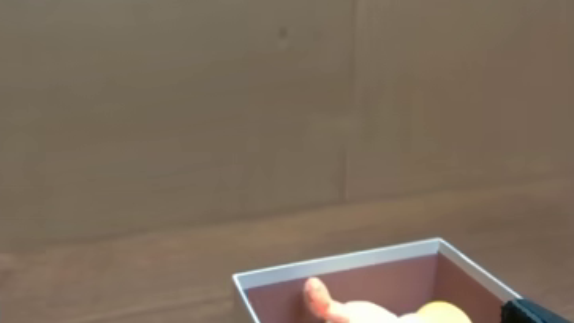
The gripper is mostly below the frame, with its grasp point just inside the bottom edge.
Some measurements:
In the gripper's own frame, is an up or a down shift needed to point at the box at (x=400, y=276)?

It's down.

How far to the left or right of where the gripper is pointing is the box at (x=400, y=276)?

13.1cm right, roughly.

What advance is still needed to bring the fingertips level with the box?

Roughly 27.6cm ahead of the tips.

